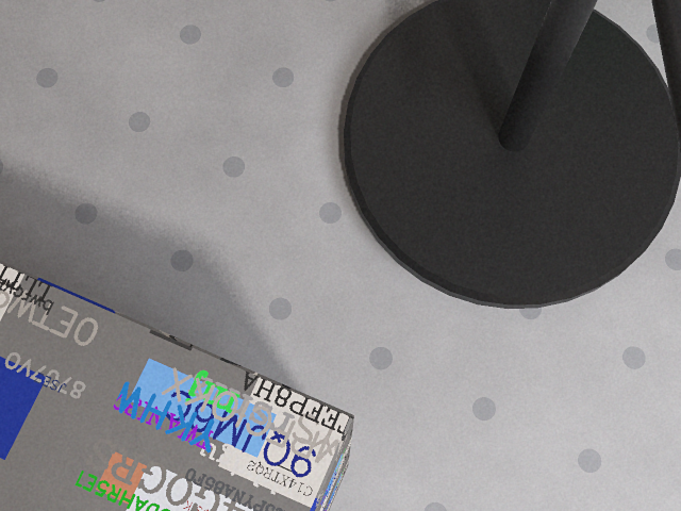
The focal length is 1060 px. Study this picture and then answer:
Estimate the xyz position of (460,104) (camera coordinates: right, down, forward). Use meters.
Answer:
(0.054, -0.068, 0.481)

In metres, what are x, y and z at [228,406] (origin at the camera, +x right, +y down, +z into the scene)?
(-0.027, 0.037, 0.258)

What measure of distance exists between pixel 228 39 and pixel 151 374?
27.7cm

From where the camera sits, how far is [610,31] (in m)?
0.490

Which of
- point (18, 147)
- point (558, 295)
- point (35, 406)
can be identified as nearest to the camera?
point (35, 406)

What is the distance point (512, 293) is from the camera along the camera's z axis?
45.9 cm

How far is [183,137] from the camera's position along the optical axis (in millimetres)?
491

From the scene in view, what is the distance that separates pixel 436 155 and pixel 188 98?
0.120m

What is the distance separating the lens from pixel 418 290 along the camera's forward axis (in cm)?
47.3

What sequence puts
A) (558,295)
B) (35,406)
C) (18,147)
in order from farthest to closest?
(18,147)
(558,295)
(35,406)

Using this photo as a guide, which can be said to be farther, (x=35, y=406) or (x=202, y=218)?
(x=202, y=218)

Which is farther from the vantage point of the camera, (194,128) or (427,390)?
(194,128)

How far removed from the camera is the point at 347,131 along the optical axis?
47.9 centimetres

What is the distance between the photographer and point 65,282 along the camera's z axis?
18.66 inches

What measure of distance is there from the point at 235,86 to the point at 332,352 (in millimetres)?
134

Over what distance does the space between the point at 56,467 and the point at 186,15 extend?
0.302m

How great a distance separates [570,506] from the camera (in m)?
0.449

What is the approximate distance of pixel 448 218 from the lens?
46.7 cm

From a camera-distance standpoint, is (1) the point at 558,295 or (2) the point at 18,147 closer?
(1) the point at 558,295

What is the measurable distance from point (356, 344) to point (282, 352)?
1.30 inches

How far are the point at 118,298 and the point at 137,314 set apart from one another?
0.45 inches

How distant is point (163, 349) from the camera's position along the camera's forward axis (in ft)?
0.859

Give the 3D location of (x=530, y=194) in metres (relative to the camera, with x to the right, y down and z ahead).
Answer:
(0.084, -0.027, 0.470)
